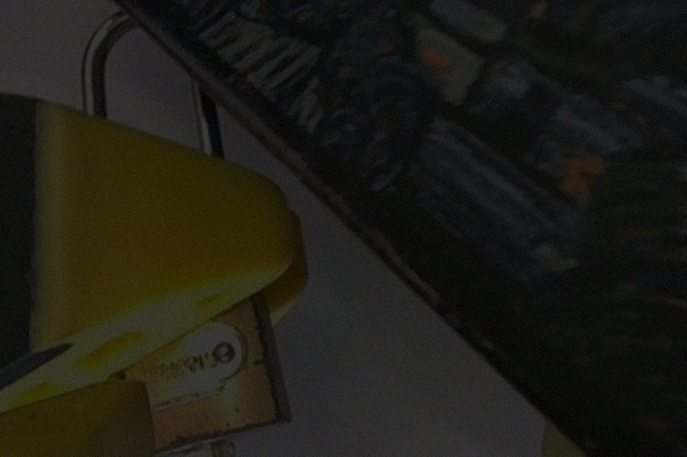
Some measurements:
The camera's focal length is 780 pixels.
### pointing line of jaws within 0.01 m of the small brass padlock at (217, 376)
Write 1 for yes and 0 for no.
0

